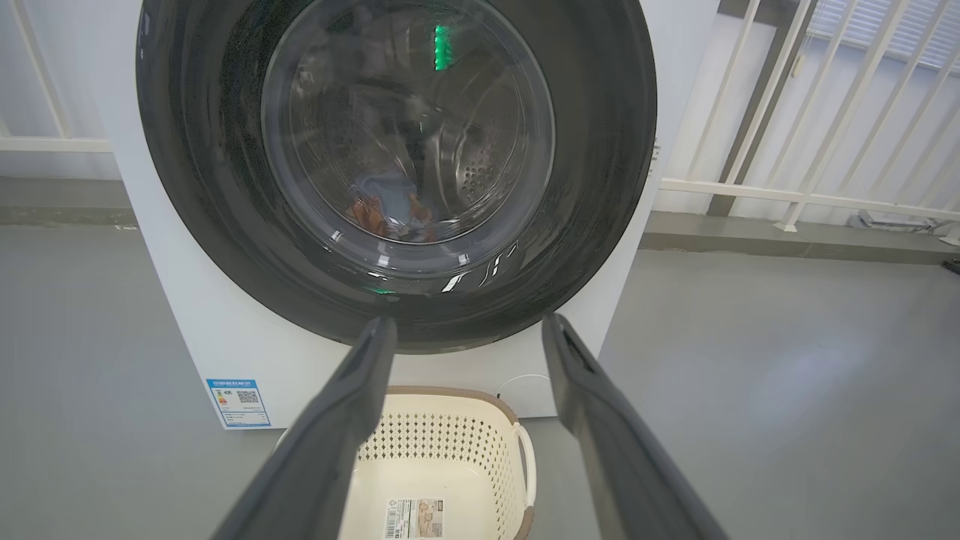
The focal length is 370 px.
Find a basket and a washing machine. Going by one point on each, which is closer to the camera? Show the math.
Basket: at (438, 466), depth ~ 54.7 cm
Washing machine: at (501, 124), depth ~ 38.8 cm
Depths: 38.8 < 54.7
Answer: washing machine
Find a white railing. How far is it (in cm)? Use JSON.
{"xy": [681, 184], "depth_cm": 133.8}
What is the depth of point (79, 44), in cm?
28.7
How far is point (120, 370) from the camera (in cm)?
64.6
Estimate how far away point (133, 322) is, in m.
0.745
